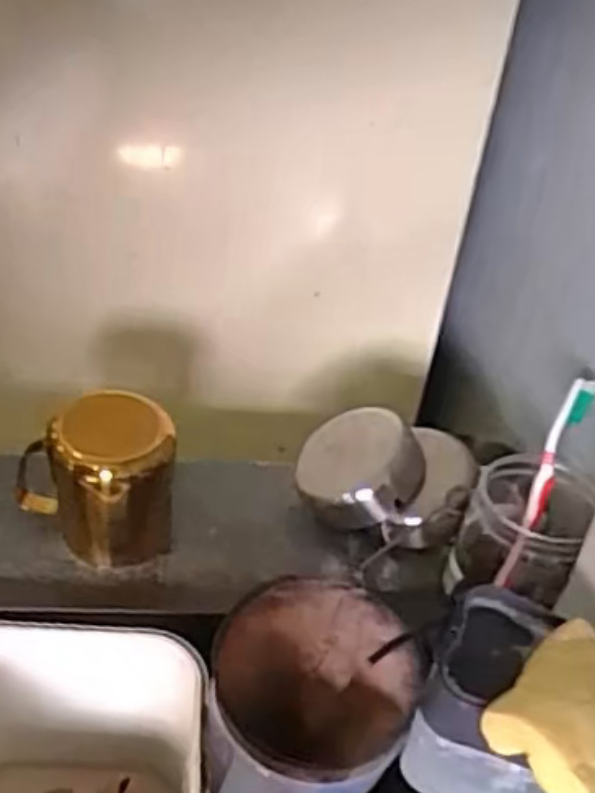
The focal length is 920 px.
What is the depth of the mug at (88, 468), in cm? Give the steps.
Edges: (102, 389), (102, 568)
Actual size ≈ 13.3 cm
Size in pixels = 568 - 389 = 179 px
Distance from the camera = focal length × actual size / size in pixels = 920 × 13.3 / 179 = 68.4 cm
